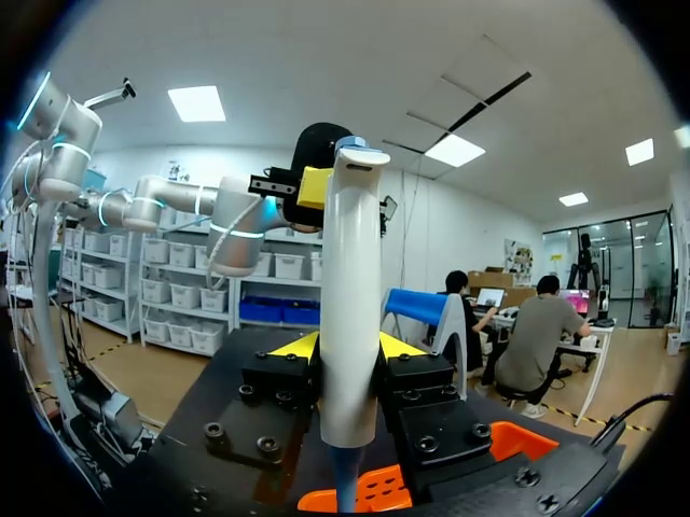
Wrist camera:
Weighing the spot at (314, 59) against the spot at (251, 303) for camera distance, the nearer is the spot at (314, 59).
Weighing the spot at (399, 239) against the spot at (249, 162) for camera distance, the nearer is the spot at (249, 162).
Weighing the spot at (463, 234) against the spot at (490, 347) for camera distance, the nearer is the spot at (490, 347).
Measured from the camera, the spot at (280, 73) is 1.43m away.
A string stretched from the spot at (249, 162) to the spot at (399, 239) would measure 2.28m.
